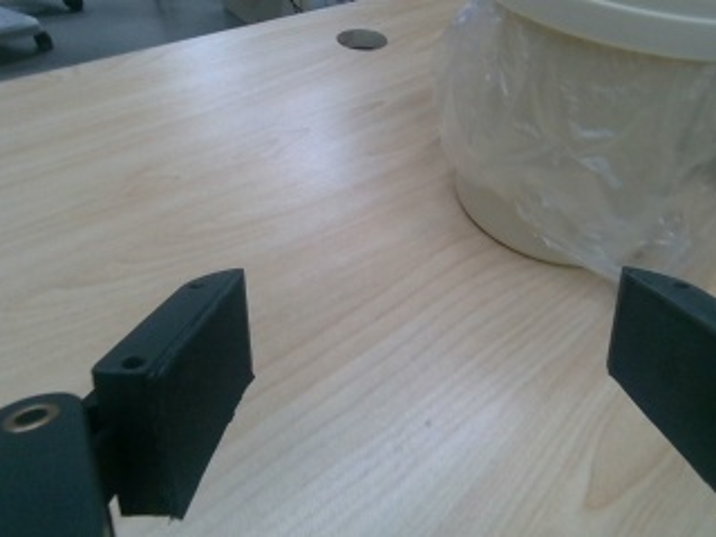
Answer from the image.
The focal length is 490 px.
point (x=162, y=397) vs point (x=166, y=34) closest:
point (x=162, y=397)
farther target (point (x=148, y=128), point (x=399, y=280)):
point (x=148, y=128)
range to point (x=582, y=397) (mm):
215
